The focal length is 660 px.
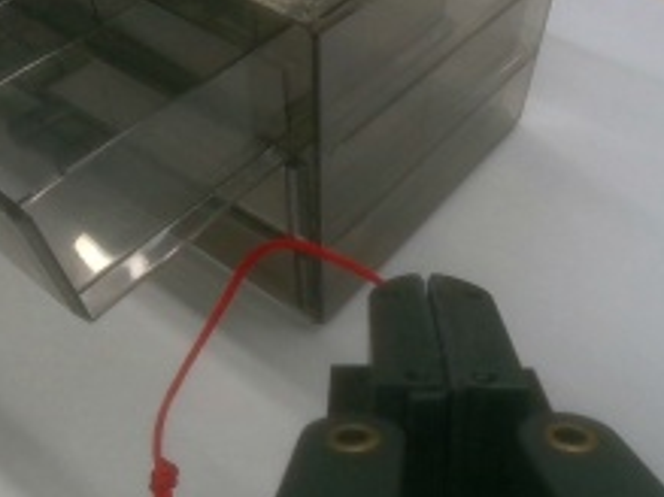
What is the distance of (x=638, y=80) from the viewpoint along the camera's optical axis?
11.77 inches

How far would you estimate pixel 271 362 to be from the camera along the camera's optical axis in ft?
0.67

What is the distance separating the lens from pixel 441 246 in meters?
0.23

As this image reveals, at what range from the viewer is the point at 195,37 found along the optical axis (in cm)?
16.3

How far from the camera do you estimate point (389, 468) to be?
65 millimetres

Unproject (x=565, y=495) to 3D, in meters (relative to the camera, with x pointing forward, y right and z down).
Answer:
(0.059, 0.022, 0.023)

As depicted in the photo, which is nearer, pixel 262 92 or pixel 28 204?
pixel 28 204

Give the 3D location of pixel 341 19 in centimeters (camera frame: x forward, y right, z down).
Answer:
(13.6, 0.2, -4.6)

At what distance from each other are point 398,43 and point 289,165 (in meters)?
0.04

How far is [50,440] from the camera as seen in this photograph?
0.19m

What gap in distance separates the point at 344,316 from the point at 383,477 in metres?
0.15

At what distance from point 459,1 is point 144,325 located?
5.35 inches

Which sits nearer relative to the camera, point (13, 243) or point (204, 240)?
point (13, 243)

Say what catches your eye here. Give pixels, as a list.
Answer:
- string (207, 331)

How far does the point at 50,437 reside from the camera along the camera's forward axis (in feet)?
0.62

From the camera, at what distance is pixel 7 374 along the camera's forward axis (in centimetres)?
20.4

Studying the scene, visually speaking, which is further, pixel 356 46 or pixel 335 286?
pixel 335 286

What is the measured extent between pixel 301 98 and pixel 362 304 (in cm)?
9.1
